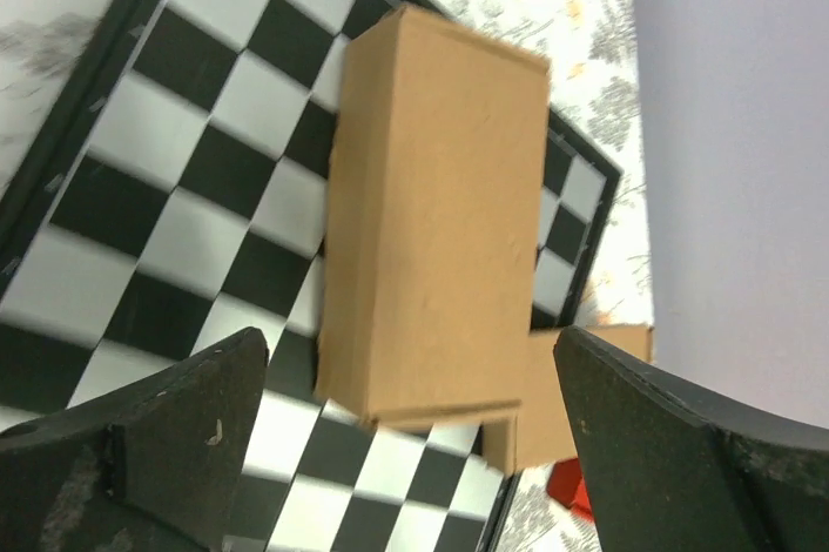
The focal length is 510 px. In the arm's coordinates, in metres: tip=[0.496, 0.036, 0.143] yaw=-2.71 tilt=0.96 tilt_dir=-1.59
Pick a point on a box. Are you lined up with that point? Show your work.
Box: at (440, 126)
Spot straight below the gripper: (287, 305)
Gap right in the image ≈ 0.053 m
Gap up in the image ≈ 0.081 m
Image right, in the arm's axes = (cos(yaw), sin(yaw)) = (cos(-2.71), sin(-2.71)) = (-0.908, -0.418)
Image up, in the arm's axes = (-sin(yaw), cos(yaw)) = (0.418, -0.908)
Move = gap right * image right + gap up * image up = 0.053 * (-0.908, -0.418) + 0.081 * (0.418, -0.908) = (-0.014, -0.096) m
Target = tip + move = (0.496, 0.036) + (-0.014, -0.096) = (0.482, -0.060) m
Length of the move = sqrt((-0.014)^2 + (-0.096)^2) = 0.097 m
Lined up (within 0.02 m)? 0.097 >= 0.02, so no
